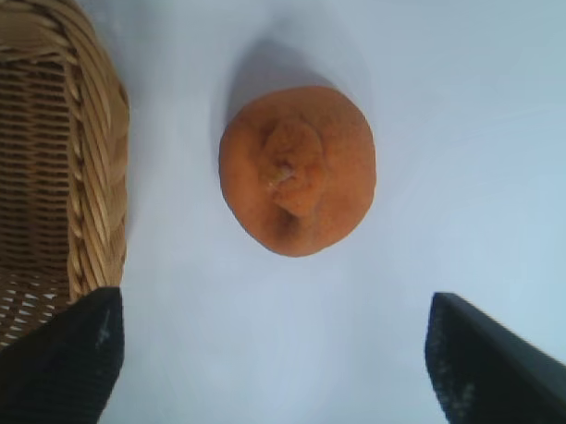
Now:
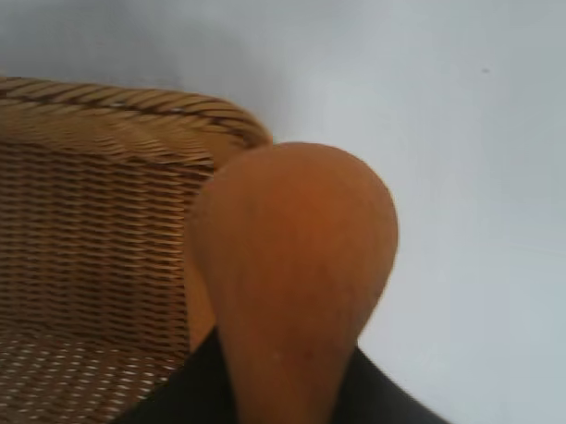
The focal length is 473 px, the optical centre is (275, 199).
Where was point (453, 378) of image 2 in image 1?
[327, 277]
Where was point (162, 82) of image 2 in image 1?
out of view
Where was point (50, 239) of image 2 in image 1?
out of view
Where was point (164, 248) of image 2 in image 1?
[19, 158]
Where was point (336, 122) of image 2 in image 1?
[199, 11]
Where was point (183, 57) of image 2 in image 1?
out of view
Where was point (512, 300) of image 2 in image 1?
[384, 200]
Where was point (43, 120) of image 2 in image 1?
out of view
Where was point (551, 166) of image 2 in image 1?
[425, 59]
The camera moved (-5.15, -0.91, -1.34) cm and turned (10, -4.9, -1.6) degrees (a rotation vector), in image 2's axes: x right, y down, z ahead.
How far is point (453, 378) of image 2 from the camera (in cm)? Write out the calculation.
Same point in image 1: (327, 277)
Lens distortion: small
Corrected for the turn = (327, 277) rotated by (-10, 4.9, 1.6) degrees = (368, 369)
Shift in x = 368 - 453 = -85 px
Pixels from centre = 368 - 275 = 93 px
Depth = (focal length · move right - pixels from centre · move ahead) / shift = (473 · (-5.15) - 93 · (-1.34)) / (-85) = (-2435.95 - (-124.62)) / (-85) = -2311.33 / (-85) = 27.2 cm
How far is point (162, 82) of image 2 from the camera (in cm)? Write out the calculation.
Same point in image 1: out of view, so can't triangulate
Estimated depth ≈ 29.2 cm
